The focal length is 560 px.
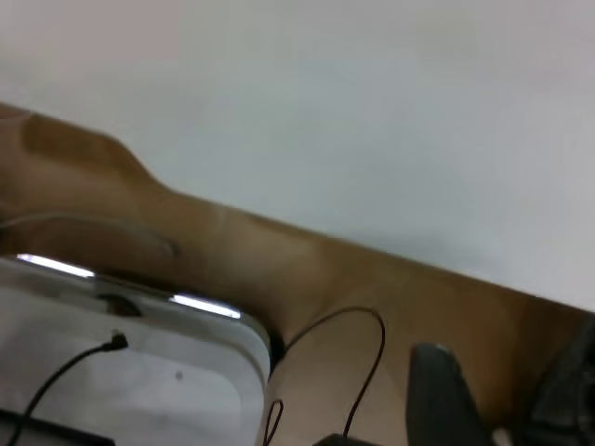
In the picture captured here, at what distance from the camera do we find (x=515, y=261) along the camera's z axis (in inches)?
15.54

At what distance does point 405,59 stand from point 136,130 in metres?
0.191

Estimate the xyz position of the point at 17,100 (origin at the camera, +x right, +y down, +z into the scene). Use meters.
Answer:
(-0.189, -0.087, 0.392)

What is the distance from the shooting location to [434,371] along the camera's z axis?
108 mm

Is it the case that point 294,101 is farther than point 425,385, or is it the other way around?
point 294,101

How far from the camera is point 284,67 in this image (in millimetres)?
389

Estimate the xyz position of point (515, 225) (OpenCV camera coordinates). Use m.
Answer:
(0.154, -0.002, 0.394)

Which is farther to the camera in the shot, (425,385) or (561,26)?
(561,26)

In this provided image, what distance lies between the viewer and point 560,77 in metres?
0.389

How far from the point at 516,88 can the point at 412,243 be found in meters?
0.127

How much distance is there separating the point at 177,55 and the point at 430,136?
0.599ft

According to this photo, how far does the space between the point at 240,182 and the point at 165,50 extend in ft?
0.337

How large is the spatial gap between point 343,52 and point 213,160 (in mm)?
116

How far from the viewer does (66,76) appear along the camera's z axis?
0.390 meters

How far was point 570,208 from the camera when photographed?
1.291ft

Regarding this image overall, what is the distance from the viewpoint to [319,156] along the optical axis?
15.42 inches

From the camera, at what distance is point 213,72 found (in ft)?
1.278

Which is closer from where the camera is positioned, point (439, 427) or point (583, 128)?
point (439, 427)

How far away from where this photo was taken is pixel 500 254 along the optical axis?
394 millimetres

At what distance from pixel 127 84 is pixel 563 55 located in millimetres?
298

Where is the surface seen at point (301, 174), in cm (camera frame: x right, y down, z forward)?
(0.6, -3.7, 39.2)
